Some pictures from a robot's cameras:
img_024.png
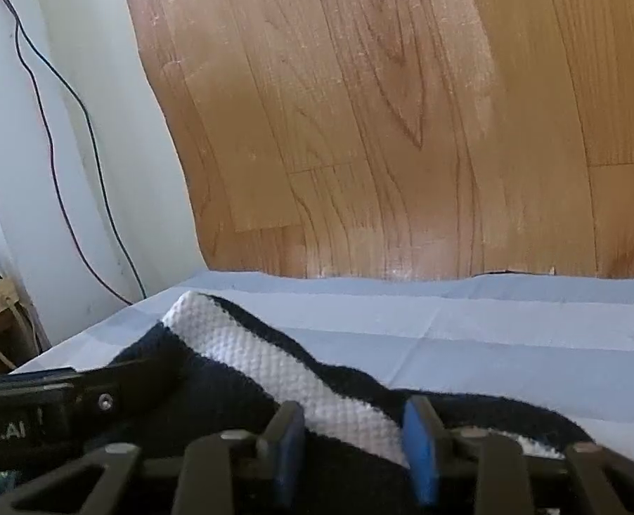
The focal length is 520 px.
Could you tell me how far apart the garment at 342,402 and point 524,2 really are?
0.287 m
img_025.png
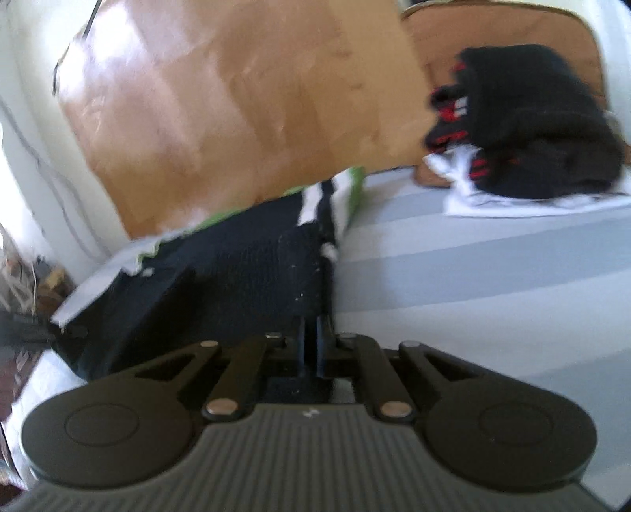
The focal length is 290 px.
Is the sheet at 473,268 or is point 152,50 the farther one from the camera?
Point 152,50
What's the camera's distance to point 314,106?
0.384 m
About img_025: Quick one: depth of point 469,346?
0.136 m
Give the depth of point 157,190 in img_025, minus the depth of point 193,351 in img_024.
0.401 m
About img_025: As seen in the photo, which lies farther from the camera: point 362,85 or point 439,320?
Point 362,85
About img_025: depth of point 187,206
0.569 m
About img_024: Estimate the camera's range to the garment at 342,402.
0.149 m
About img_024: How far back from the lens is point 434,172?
0.389 m
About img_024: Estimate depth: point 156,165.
0.584 m
